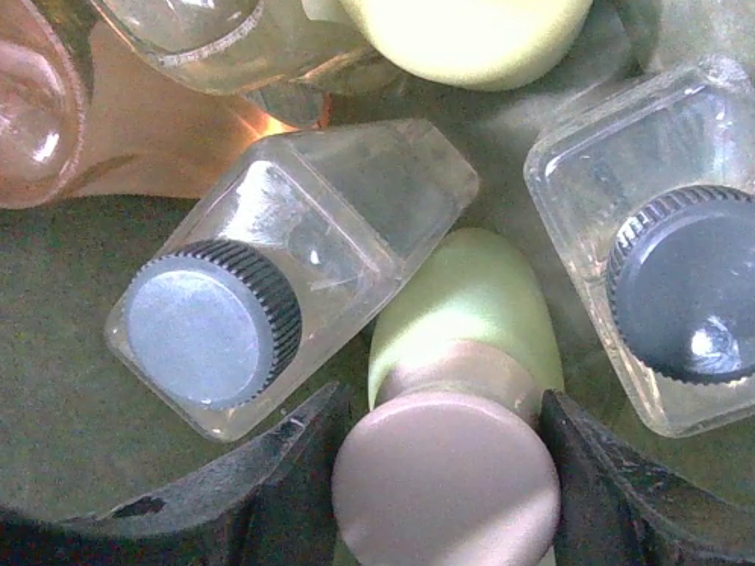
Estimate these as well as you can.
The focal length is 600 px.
1. How far are the gripper fingertips from the black cap seen at 713,273? A rough figure will do. Tell me briefly.
About 0.07 meters from the black cap seen at 713,273.
